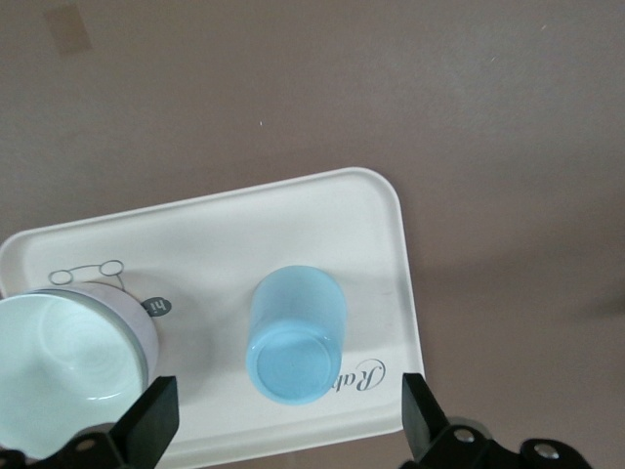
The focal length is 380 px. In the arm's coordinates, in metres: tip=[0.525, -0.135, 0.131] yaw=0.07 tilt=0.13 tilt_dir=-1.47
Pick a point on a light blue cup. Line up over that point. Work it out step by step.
Light blue cup: pixel (295, 342)
Where the gripper would land: (296, 337)
Gap right in the picture ≈ 0.000 m
Gap up in the picture ≈ -0.003 m
Picture right, in the arm's axes = (cos(yaw), sin(yaw)) = (cos(0.07), sin(0.07)) = (0.998, 0.070)
Picture up, in the arm's axes = (-sin(yaw), cos(yaw)) = (-0.070, 0.998)
Move = gap right × picture right + gap up × picture up = 0.000 × (0.998, 0.070) + (-0.003) × (-0.070, 0.998) = (0.000, -0.003) m
Goal = tip + move = (0.525, -0.135) + (0.000, -0.003) = (0.525, -0.138) m
Distance to move = √(0.000² + (-0.003)²) = 0.003 m
Lined up before moving (within 0.02 m)? 0.003 < 0.02, so yes
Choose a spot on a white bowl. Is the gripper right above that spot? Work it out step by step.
White bowl: pixel (63, 342)
Where the gripper would land: (296, 337)
Gap right in the picture ≈ -0.181 m
Gap up in the picture ≈ -0.041 m
Picture right, in the arm's axes = (cos(yaw), sin(yaw)) = (cos(0.07), sin(0.07)) = (0.998, 0.070)
Picture up, in the arm's axes = (-sin(yaw), cos(yaw)) = (-0.070, 0.998)
Move = gap right × picture right + gap up × picture up = -0.181 × (0.998, 0.070) + (-0.041) × (-0.070, 0.998) = (-0.178, -0.054) m
Goal = tip + move = (0.525, -0.135) + (-0.178, -0.054) = (0.347, -0.189) m
Distance to move = √((-0.178)² + (-0.054)²) = 0.186 m
Lined up (within 0.02 m)? 0.186 ≥ 0.02, so no
